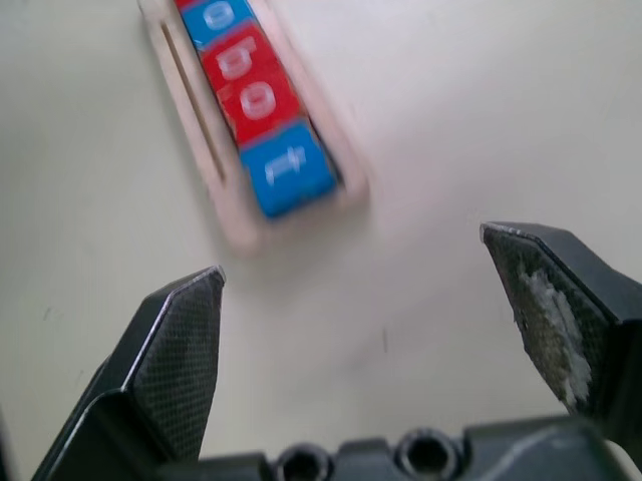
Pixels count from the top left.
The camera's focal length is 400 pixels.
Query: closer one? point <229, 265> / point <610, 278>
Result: Point <610, 278>
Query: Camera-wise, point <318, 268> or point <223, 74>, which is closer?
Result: Point <318, 268>
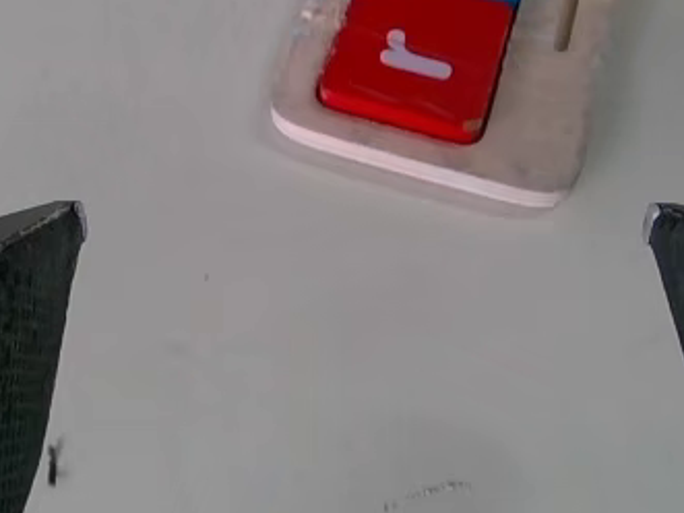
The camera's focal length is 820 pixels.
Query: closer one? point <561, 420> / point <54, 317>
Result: Point <54, 317>
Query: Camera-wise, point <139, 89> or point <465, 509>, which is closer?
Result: Point <465, 509>
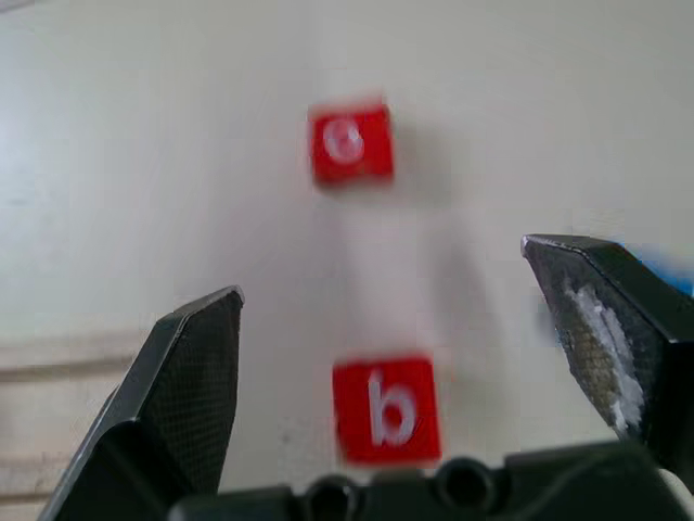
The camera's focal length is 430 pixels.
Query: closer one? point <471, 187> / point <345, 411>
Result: Point <345, 411>
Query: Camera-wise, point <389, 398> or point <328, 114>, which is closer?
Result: Point <389, 398>
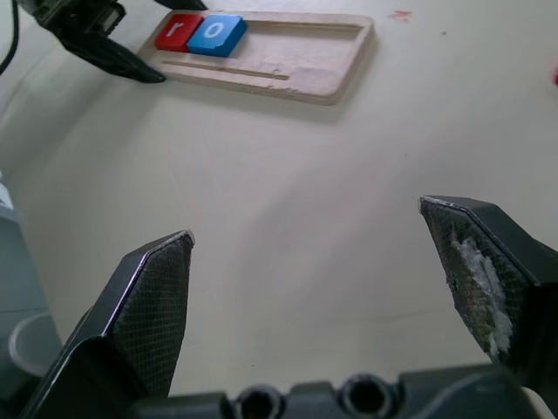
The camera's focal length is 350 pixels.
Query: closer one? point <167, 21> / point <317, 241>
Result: Point <317, 241>
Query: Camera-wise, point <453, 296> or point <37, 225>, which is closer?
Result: Point <453, 296>
